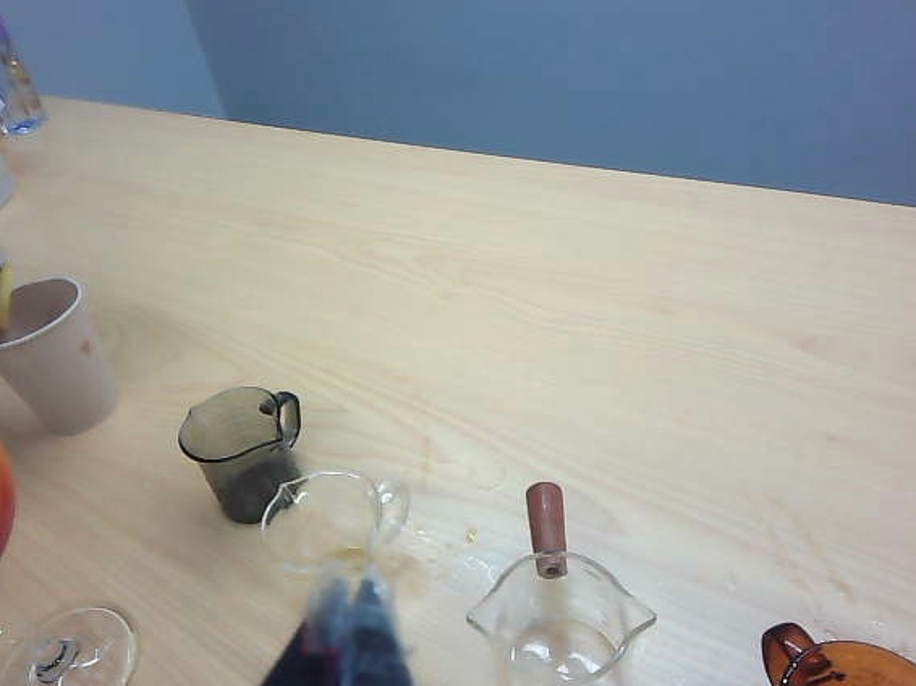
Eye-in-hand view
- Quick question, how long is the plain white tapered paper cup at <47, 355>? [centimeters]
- Probably 10.0 centimeters.
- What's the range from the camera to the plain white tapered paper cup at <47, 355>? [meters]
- Its depth is about 0.481 meters.
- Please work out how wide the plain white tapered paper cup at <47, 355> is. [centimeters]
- Probably around 6.7 centimeters.
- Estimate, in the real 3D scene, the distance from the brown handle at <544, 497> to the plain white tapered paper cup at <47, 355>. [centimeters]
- My estimate is 33.1 centimeters.
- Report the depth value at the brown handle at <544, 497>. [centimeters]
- 36.6 centimeters from the camera.
